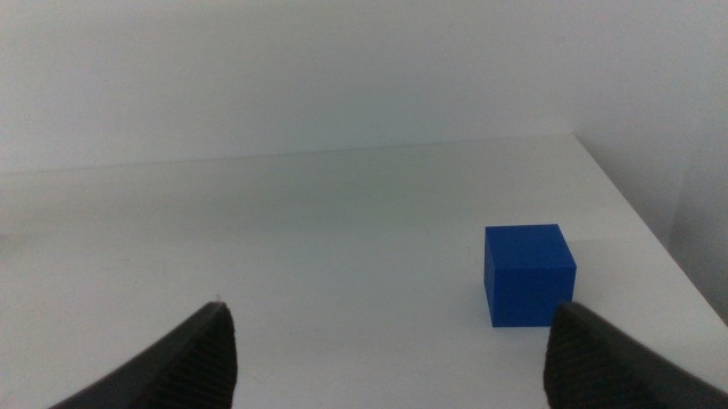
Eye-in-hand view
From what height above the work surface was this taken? The camera is at 24.9 centimeters.
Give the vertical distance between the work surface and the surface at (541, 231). Its height is 5.2 centimeters.
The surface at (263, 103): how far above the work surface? It's 6.8 centimeters up.
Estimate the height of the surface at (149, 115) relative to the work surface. It's 6.4 centimeters up.
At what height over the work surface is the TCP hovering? The drop is 16.3 centimeters.
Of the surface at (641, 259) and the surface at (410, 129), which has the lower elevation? The surface at (641, 259) is lower.
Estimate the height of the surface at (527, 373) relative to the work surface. Its height is 0.0 centimeters.
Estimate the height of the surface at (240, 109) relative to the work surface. Its height is 6.3 centimeters.
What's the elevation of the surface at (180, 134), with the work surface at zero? Its height is 3.6 centimeters.
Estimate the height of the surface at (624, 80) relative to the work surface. Its height is 6.3 centimeters.
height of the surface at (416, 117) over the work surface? Its height is 3.6 centimeters.
